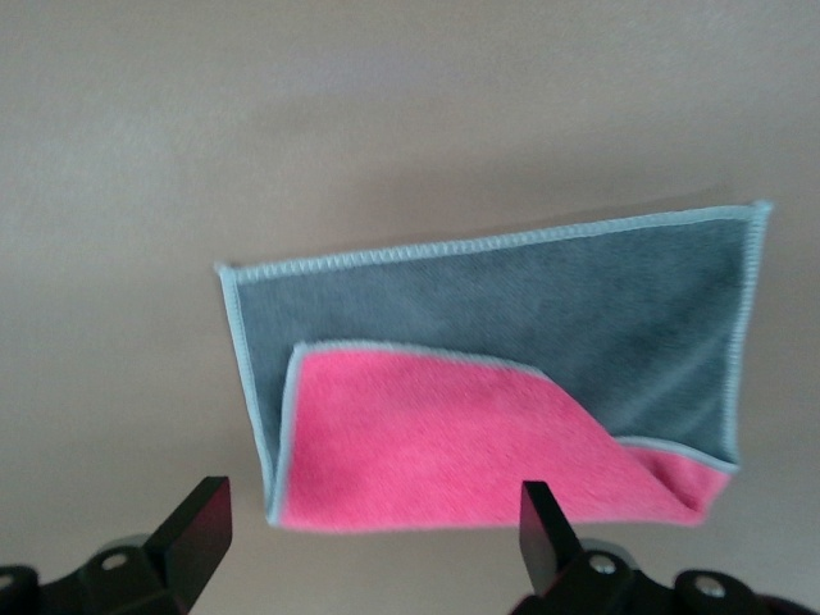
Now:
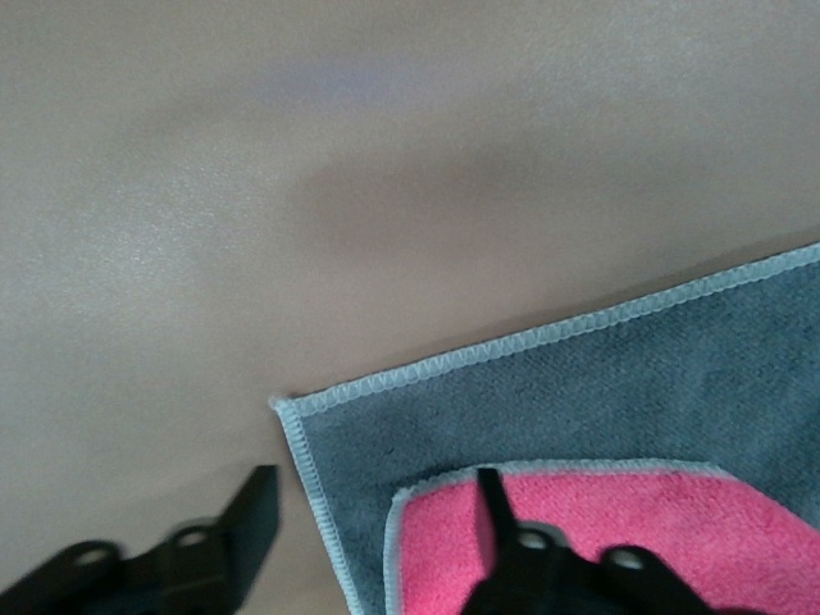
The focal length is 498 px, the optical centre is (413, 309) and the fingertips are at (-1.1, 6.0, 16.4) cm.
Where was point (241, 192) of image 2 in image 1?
[214, 105]
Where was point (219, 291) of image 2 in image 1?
[188, 177]
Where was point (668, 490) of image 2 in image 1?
[501, 381]
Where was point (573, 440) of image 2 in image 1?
[437, 333]
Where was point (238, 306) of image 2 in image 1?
[201, 192]
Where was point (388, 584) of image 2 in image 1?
[285, 420]
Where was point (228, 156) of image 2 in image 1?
[208, 76]
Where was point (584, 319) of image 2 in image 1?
[457, 244]
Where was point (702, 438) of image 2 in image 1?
[533, 349]
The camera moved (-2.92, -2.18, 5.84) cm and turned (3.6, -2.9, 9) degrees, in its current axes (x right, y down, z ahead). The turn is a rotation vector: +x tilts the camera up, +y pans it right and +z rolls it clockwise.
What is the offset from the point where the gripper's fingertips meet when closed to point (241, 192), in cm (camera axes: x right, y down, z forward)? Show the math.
Same point in image 1: (214, 105)
Lens distortion: small, but the point shifts too little to triangulate reliably
Estimated depth ≈ 15.0 cm
Right of the camera = (x − centre x) × depth / focal length = (241 − 413) × 15.0 / 498 = -5.2 cm
Down from the camera = (y − centre y) × depth / focal length = (192 − 309) × 15.0 / 498 = -3.5 cm
From the fingertips = (right, down, depth) − fingertips = (-5.2, -3.5, 15.0) − (-1.1, 6.0, 16.4) = (-4.1, -9.5, -1.4) cm
Is that point where the fingertips would close? no
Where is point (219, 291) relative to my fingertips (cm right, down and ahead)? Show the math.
Same point in image 1: (188, 177)
Lens distortion: small
Corrected for the turn = (188, 177) rotated by (-3.6, 2.9, -9) degrees = (205, 246)
Parallax in y = 246 − 291 = -45 px
Pixels from centre = 246 − 309 = -63 px
Depth = (focal length × move down − pixels from centre × move ahead) / parallax = (498 × (-2.18) − (-63) × 5.84) / (-45) = (-1085.64 − (-367.92)) / (-45) = -717.72 / (-45) = 15.9 cm
Right of the camera = (x − centre x) × depth / focal length = (219 − 413) × 15.9 / 498 = -6.2 cm
Down from the camera = (y − centre y) × depth / focal length = (291 − 309) × 15.9 / 498 = -0.6 cm
From the fingertips = (right, down, depth) − fingertips = (-6.2, -0.6, 15.9) − (-1.1, 6.0, 16.4) = (-5.1, -6.6, -0.5) cm
Is that point where the fingertips would close? no
